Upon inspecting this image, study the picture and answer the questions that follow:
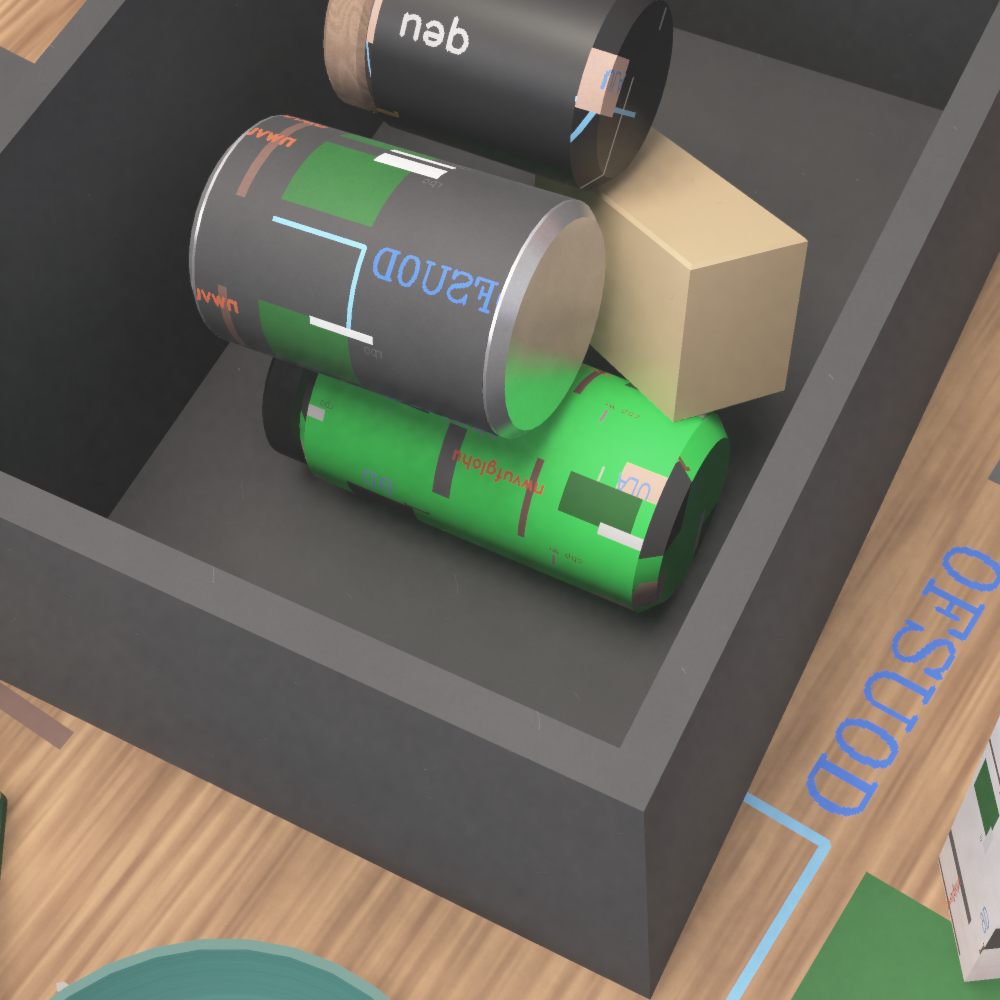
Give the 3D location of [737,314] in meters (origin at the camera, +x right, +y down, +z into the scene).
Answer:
(0.073, -0.057, 0.531)

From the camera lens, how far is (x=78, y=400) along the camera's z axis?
1.898ft

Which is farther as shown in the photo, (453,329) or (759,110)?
(759,110)

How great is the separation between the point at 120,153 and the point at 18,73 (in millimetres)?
229

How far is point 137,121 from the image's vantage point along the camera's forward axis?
0.55 meters

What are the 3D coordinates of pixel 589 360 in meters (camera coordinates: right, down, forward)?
(0.033, -0.052, 0.642)

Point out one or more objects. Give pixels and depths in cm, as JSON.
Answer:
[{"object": "jar", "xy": [530, 493], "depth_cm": 54.7}]

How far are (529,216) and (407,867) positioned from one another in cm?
20.4

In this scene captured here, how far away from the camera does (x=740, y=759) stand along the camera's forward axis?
0.51 meters

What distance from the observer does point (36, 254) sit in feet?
1.73

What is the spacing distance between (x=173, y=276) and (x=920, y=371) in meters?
0.26

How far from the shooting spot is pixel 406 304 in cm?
49.1

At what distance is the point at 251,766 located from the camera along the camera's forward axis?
0.53 m

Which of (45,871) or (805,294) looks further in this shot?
(805,294)

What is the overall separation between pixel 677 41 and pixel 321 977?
0.41m

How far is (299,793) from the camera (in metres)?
0.52

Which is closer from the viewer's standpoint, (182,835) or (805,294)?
(182,835)

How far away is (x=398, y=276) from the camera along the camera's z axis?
0.49 meters
